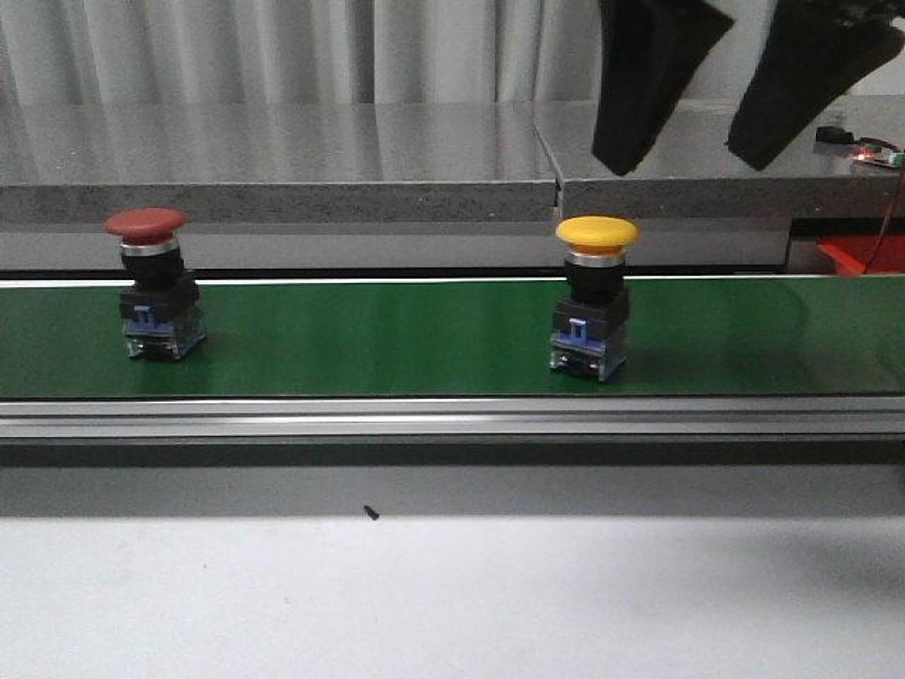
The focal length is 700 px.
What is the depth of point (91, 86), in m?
1.333
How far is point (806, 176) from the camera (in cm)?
62.6
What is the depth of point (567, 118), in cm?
125.8
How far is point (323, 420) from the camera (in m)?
0.346
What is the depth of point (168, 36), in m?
1.286
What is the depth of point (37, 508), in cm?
37.0
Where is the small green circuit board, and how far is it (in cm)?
(867, 147), 66.1 cm
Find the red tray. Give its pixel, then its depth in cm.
(846, 249), 66.2 cm
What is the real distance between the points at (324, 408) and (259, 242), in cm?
38.5
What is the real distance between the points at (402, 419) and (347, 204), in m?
0.354
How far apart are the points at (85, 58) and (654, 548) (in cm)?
141.6
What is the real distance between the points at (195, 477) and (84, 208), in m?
0.397
